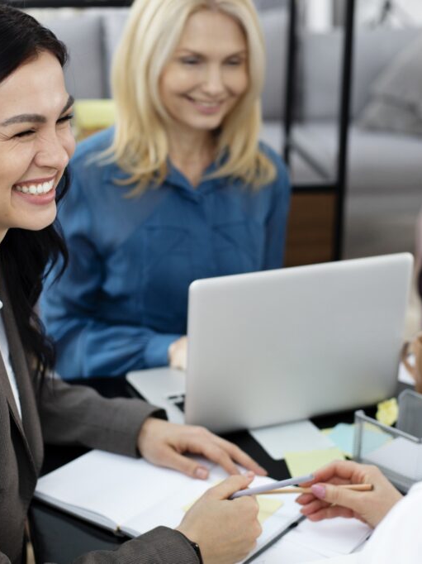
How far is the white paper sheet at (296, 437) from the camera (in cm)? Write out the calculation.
Opposite edges: (249, 430), (334, 446)
True size ≈ 13.8 cm
Apparent size = sqrt((334 - 249)^2 + (446 - 430)^2) = 86 px
Focal length ≈ 890 px
Distance = focal length * true size / apparent size = 890 * 13.8 / 86 = 142.8 cm
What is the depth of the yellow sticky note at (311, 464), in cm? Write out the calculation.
Opposite edges: (285, 465), (345, 457)
True size ≈ 9.3 cm
Apparent size = sqrt((345 - 285)^2 + (465 - 457)^2) = 61 px
Distance = focal length * true size / apparent size = 890 * 9.3 / 61 = 135.7 cm
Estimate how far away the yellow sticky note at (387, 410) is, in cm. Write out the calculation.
Opposite edges: (390, 398), (390, 426)
True size ≈ 4.6 cm
Apparent size = 426 - 398 = 28 px
Distance = focal length * true size / apparent size = 890 * 4.6 / 28 = 146.2 cm
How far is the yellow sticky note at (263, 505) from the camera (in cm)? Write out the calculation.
Opposite edges: (191, 503), (275, 512)
True size ≈ 11.8 cm
Apparent size = sqrt((275 - 191)^2 + (512 - 503)^2) = 84 px
Distance = focal length * true size / apparent size = 890 * 11.8 / 84 = 125.0 cm
